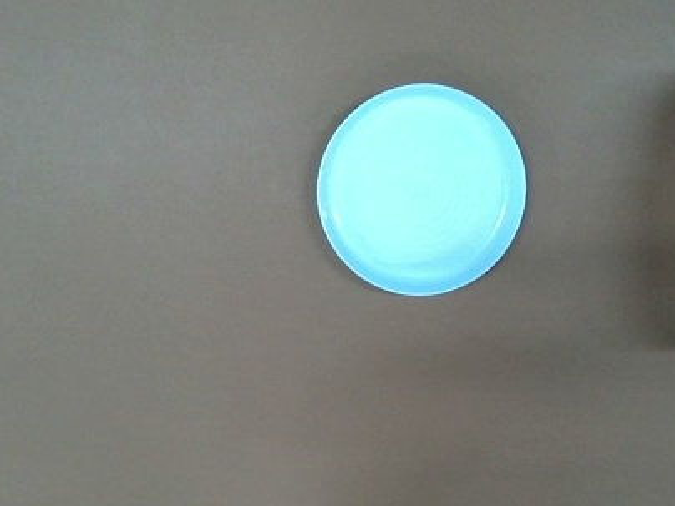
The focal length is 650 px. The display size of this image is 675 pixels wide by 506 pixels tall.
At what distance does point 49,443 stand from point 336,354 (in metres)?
0.303

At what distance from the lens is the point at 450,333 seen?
61.6 centimetres

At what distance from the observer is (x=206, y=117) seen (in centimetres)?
59.8

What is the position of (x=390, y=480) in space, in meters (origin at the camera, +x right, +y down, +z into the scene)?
(0.053, 0.230, 0.635)

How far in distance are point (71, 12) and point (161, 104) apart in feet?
0.354

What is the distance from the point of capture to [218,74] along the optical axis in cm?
59.3

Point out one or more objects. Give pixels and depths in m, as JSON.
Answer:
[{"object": "blue plate", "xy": [421, 191], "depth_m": 0.598}]

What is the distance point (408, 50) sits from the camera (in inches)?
23.12

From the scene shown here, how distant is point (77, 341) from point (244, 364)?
16.3cm

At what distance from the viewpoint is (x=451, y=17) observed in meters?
0.583

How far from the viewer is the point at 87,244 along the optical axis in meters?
0.613

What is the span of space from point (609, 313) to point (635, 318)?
0.027m

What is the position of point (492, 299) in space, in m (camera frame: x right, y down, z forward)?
(0.147, 0.045, 0.612)

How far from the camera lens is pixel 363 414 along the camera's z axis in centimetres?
62.7

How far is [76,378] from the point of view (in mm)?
629
